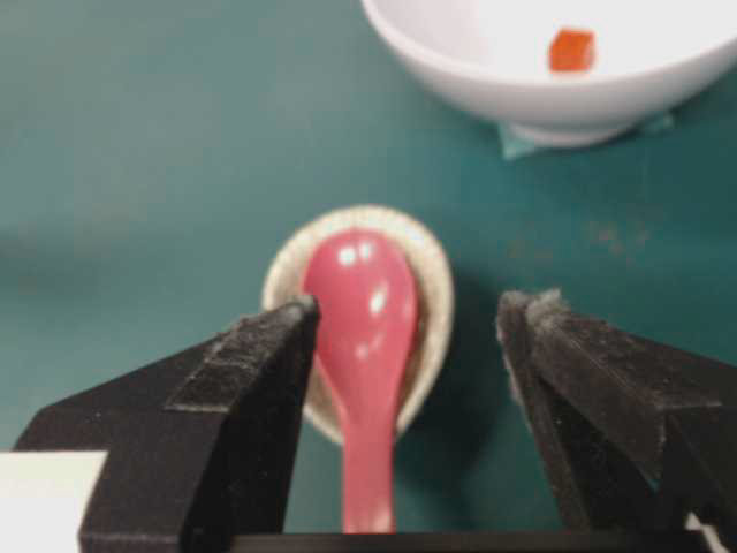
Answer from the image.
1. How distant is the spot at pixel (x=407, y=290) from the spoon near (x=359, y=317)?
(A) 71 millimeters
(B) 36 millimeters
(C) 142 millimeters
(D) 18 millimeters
(D) 18 millimeters
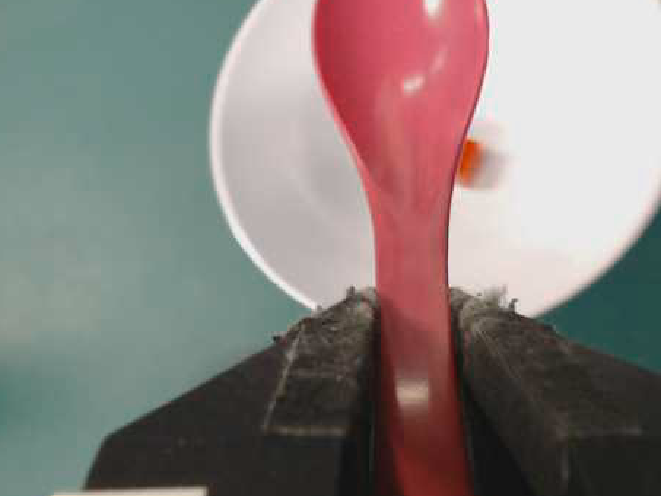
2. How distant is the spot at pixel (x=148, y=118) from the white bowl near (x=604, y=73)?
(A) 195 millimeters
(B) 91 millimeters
(A) 195 millimeters
